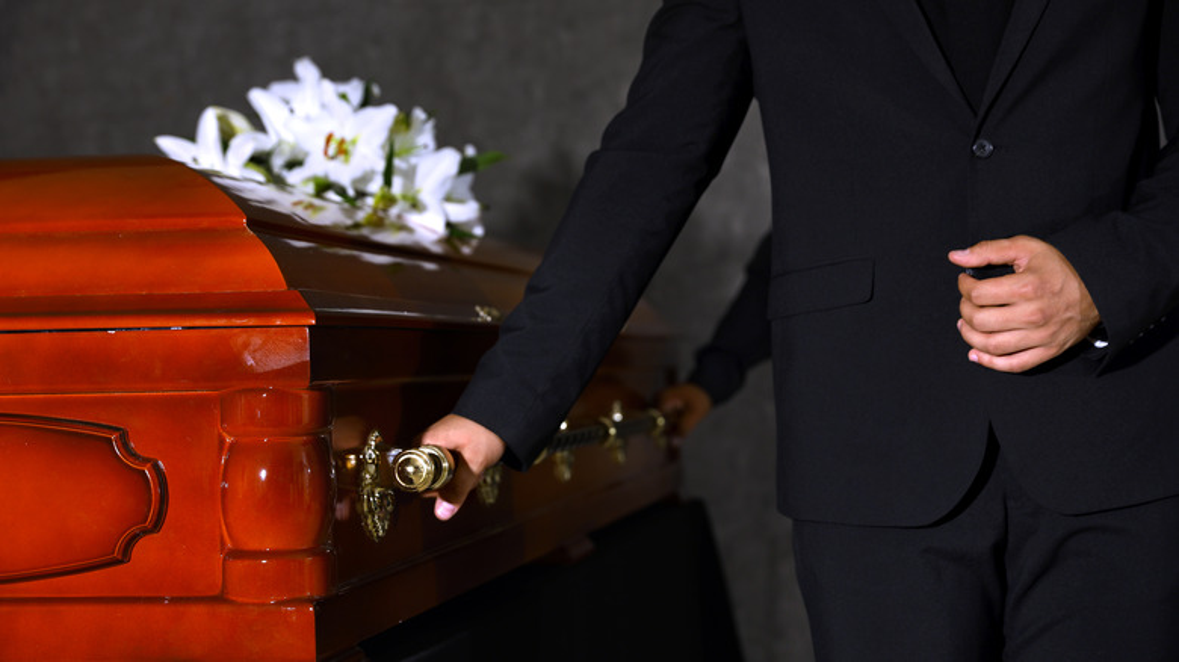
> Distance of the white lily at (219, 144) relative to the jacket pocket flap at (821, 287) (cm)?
86.4 centimetres
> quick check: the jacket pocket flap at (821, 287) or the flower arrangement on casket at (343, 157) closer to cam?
The jacket pocket flap
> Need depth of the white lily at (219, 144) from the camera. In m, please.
2.220 metres
